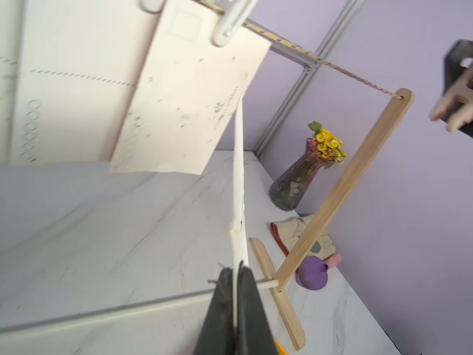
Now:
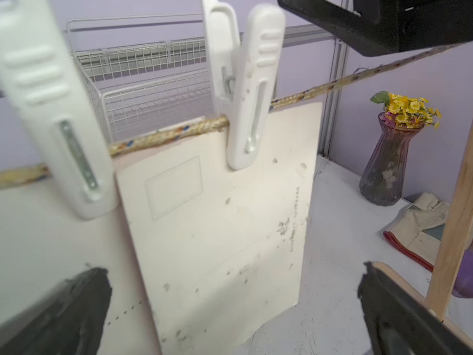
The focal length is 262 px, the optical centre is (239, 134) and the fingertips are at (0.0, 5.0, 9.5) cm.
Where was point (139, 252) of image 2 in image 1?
[153, 44]
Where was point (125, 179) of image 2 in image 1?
out of view
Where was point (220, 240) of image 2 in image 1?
[185, 84]
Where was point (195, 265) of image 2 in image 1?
[167, 86]
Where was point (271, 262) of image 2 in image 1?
[200, 127]
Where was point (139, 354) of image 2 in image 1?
[110, 118]
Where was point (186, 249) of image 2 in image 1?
[169, 70]
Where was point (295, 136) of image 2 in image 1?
[251, 56]
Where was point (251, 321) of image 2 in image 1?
[170, 161]
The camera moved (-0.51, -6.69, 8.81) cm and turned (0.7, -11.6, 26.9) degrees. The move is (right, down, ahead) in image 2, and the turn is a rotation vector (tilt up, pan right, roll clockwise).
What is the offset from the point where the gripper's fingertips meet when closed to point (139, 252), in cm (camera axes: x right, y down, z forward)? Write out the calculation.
Same point in image 1: (153, 44)
Lens distortion: small, but non-square pixels can throw off triangulation
Depth: about 9.4 cm
Right of the camera: about -3.6 cm
Down from the camera: about 4.0 cm
Offset = (right, down, depth) - fingertips = (-3.6, 4.0, 9.4) - (0.0, 5.0, 9.5) = (-3.6, -1.0, -0.1) cm
If I closed now, would that point be between the fingertips? maybe
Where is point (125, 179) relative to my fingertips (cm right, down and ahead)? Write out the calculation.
Same point in image 1: out of view, so can't triangulate
Depth: about 8.1 cm
Right of the camera = (x - centre x) * depth / focal length = (125 - 239) * 8.1 / 262 = -3.5 cm
Down from the camera = (y - centre y) * depth / focal length = (179 - 134) * 8.1 / 262 = 1.4 cm
Offset = (right, down, depth) - fingertips = (-3.5, 1.4, 8.1) - (0.0, 5.0, 9.5) = (-3.5, -3.6, -1.4) cm
If I closed now, would that point be between the fingertips? no
